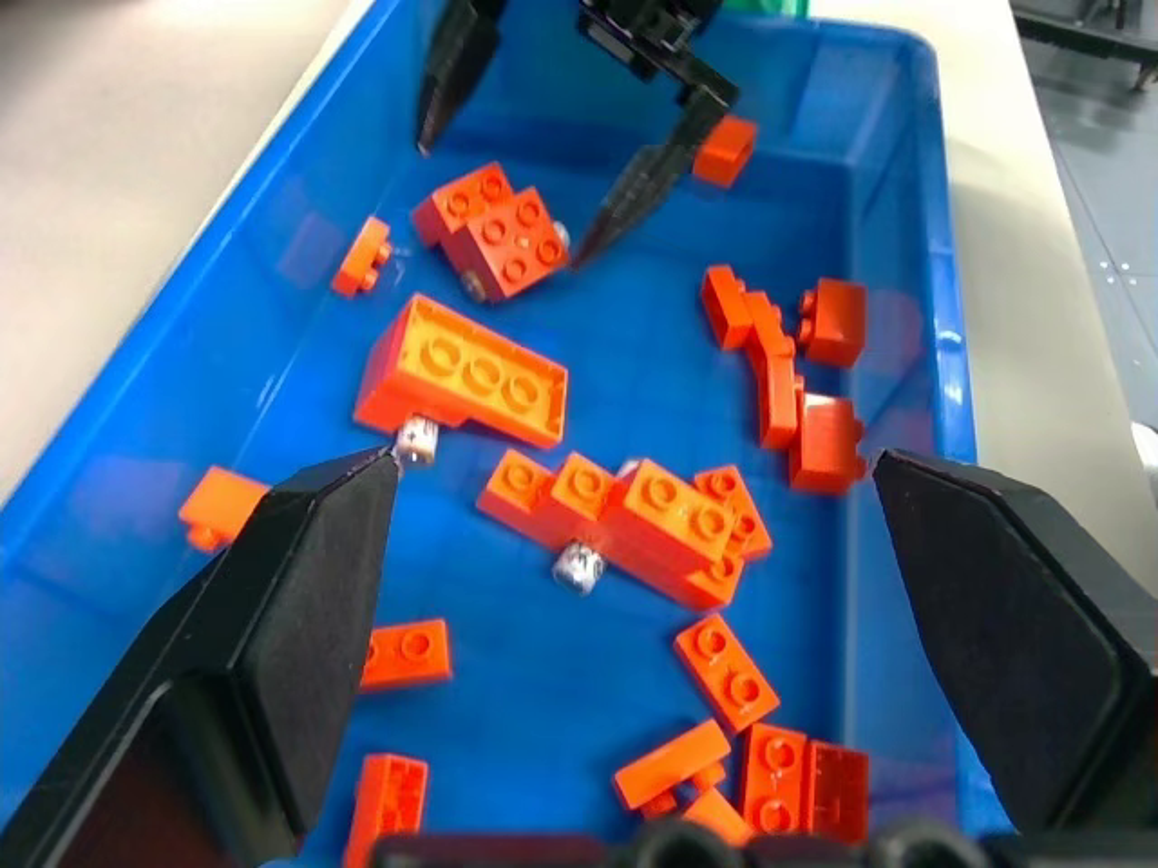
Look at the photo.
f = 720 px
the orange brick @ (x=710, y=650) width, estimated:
1.6 cm
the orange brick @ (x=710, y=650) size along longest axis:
3.0 cm
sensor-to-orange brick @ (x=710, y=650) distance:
19.8 cm
